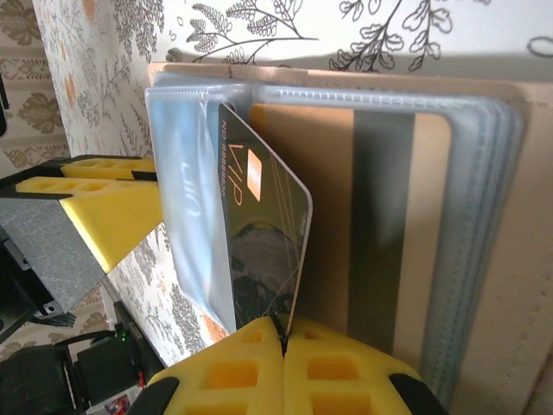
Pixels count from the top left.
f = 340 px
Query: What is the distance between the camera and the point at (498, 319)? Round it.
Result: 6 cm
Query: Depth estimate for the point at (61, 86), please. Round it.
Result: 46 cm
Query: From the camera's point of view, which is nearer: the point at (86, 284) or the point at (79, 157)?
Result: the point at (86, 284)
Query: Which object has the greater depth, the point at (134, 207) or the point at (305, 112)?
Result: the point at (134, 207)
